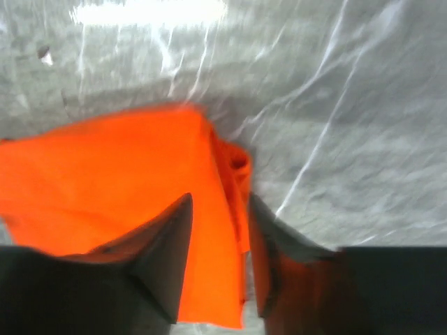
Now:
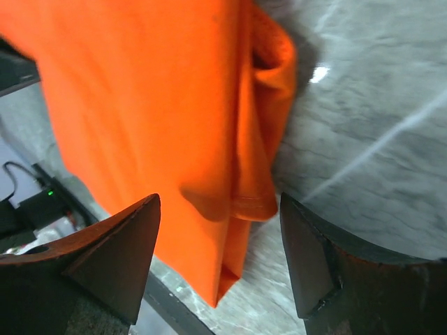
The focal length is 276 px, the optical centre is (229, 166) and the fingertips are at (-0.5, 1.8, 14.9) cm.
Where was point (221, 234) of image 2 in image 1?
[234, 265]
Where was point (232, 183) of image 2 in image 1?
[236, 232]
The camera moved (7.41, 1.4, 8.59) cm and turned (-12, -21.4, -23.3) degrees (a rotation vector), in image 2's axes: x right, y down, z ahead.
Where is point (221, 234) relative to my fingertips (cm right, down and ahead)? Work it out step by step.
Same point in image 1: (234, 265)
Lens distortion: small
Without the rotation = (234, 265) rotated by (12, 21.4, 23.3) degrees = (307, 223)
Parallax in x = 307 - 221 = 86 px
Pixels from centre = 307 - 229 = 78 px
Depth = (focal length * move right - pixels from centre * move ahead) / parallax = (276 * 7.41 - 78 * 8.59) / 86 = (2045.16 - 670.02) / 86 = 1375.14 / 86 = 16.0 cm
Right of the camera = (x - centre x) * depth / focal length = (221 - 229) * 16.0 / 276 = -0.5 cm
Down from the camera = (y - centre y) * depth / focal length = (234 - 166) * 16.0 / 276 = 3.9 cm
Offset = (right, down, depth) - fingertips = (-0.5, 3.9, 16.0) - (-0.5, 1.8, 14.9) = (0.0, 2.1, 1.1) cm
Between the fingers? no
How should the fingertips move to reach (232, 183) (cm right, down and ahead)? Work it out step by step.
Same point in image 1: (236, 232)
Lens distortion: small
Without the rotation = (236, 232) rotated by (12, 21.4, 23.3) degrees = (324, 195)
Parallax in x = 324 - 232 = 92 px
Pixels from centre = 324 - 229 = 95 px
Depth = (focal length * move right - pixels from centre * move ahead) / parallax = (276 * 7.41 - 95 * 8.59) / 92 = (2045.16 - 816.05) / 92 = 1229.11 / 92 = 13.4 cm
Right of the camera = (x - centre x) * depth / focal length = (232 - 229) * 13.4 / 276 = 0.1 cm
Down from the camera = (y - centre y) * depth / focal length = (183 - 166) * 13.4 / 276 = 0.8 cm
Offset = (right, down, depth) - fingertips = (0.1, 0.8, 13.4) - (-0.5, 1.8, 14.9) = (0.6, -1.0, -1.5) cm
Between the fingers? maybe
